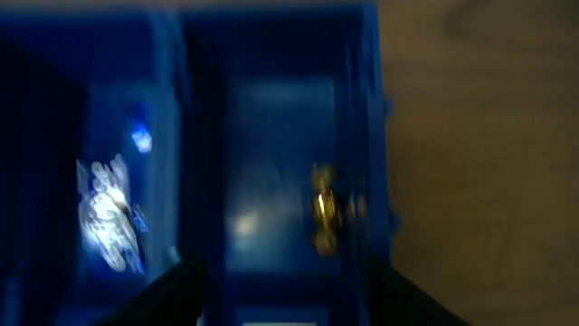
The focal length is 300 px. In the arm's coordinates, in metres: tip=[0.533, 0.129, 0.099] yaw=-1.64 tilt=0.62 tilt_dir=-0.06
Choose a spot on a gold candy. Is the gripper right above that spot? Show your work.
Gold candy: at (324, 215)
Spot straight below the gripper: (290, 229)
Gap right in the image: about 0.021 m
Gap up in the image: about 0.010 m
Image right, in the arm's axes = (cos(yaw), sin(yaw)) = (cos(-1.64), sin(-1.64)) = (-0.069, -0.998)
Image up, in the arm's axes = (-sin(yaw), cos(yaw)) = (0.998, -0.069)
Move = gap right * image right + gap up * image up = 0.021 * (-0.069, -0.998) + 0.010 * (0.998, -0.069) = (0.009, -0.022) m
Goal = tip + move = (0.533, 0.129) + (0.009, -0.022) = (0.542, 0.107) m
Length of the move = sqrt(0.009^2 + (-0.022)^2) = 0.024 m
Lined up (within 0.02 m)? 0.024 >= 0.02, so no
